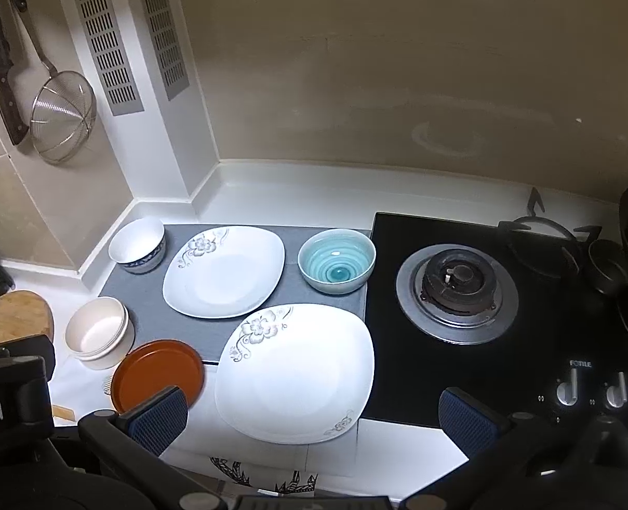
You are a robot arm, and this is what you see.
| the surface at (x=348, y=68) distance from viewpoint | 648 mm |
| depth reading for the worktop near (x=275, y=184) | 851 mm |
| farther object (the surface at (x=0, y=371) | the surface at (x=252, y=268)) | the surface at (x=252, y=268) |
